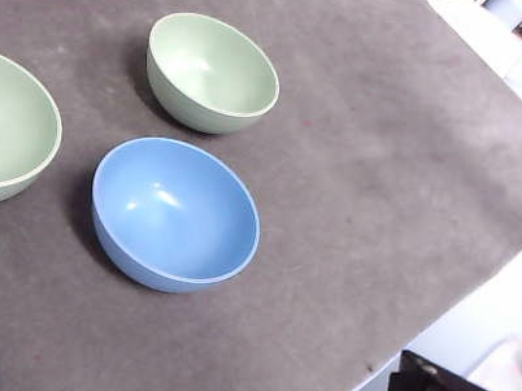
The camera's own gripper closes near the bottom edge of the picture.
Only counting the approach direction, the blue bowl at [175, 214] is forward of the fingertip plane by 37.8 centimetres.
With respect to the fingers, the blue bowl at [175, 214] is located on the left.
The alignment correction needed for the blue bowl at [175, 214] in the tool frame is 1.9 centimetres left and 7.6 centimetres down.
